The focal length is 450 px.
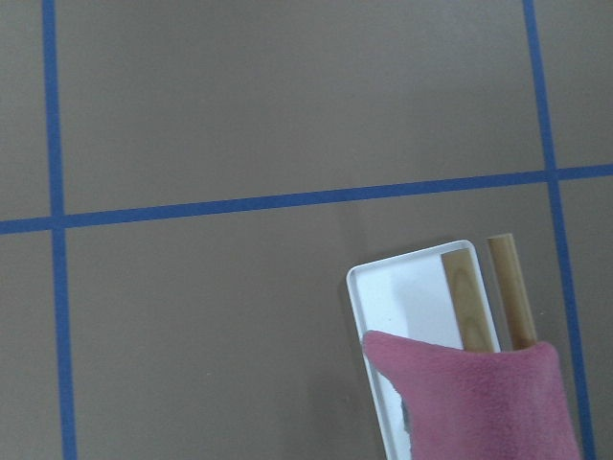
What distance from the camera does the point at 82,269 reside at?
33.6cm

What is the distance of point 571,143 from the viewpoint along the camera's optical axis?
381 millimetres

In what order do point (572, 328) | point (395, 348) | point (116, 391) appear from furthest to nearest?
point (572, 328) > point (116, 391) > point (395, 348)

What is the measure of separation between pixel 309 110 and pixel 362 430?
0.256m

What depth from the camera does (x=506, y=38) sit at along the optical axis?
15.09 inches

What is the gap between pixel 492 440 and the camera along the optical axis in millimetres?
219

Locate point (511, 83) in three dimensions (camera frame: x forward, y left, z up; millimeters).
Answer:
(380, -175, 127)

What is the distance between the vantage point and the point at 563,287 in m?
0.370

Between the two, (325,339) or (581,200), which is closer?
(325,339)

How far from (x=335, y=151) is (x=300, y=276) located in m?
0.105

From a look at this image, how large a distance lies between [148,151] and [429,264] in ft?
0.787

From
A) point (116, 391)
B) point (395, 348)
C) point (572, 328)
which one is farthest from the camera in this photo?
point (572, 328)

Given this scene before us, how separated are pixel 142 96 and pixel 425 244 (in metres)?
0.255

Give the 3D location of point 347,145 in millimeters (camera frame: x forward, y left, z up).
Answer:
(363, -33, 71)

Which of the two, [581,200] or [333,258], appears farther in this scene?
[581,200]

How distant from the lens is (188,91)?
1.164ft

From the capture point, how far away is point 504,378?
0.218m

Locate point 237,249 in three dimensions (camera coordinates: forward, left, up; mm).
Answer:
(348, 55, -13)

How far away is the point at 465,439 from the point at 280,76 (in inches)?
11.36

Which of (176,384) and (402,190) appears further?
(402,190)

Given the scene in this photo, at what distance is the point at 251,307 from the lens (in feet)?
1.133

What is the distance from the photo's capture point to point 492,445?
0.219 metres

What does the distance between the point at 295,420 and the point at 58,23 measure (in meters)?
0.361
